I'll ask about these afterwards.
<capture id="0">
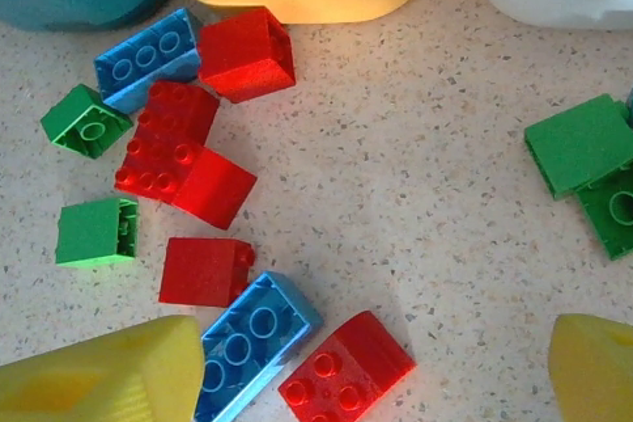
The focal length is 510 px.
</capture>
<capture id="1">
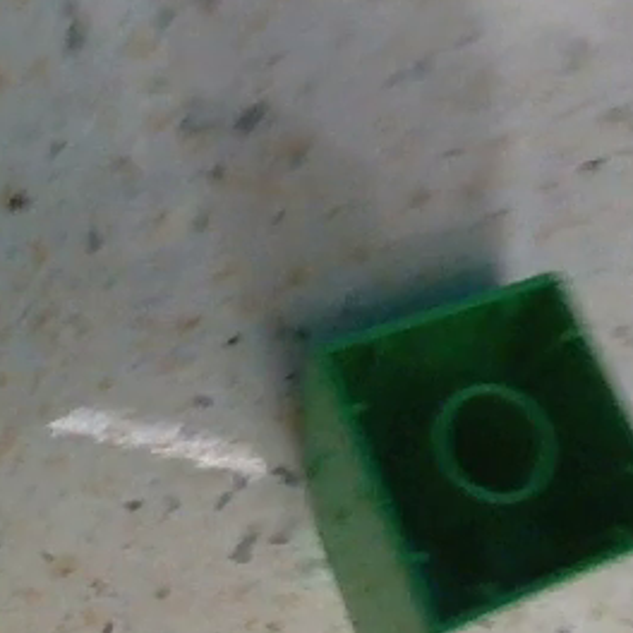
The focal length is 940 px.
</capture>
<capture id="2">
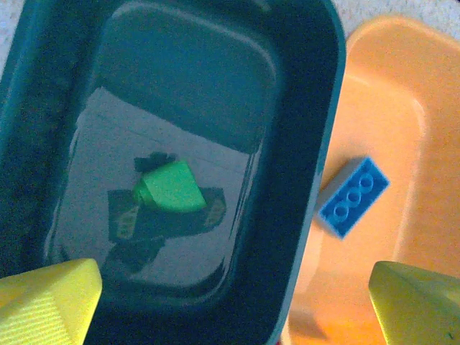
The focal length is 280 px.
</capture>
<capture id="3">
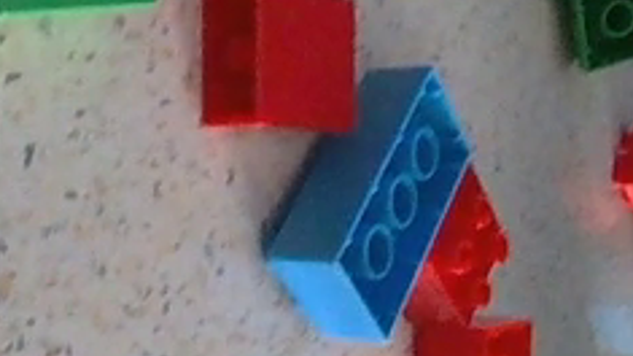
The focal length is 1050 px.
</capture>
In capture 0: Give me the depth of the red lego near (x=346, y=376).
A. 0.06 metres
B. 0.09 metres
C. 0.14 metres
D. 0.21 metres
D
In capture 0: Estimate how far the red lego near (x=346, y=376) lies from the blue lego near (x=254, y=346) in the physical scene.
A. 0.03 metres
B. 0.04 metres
B
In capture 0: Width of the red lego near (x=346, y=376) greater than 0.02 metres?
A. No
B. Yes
B
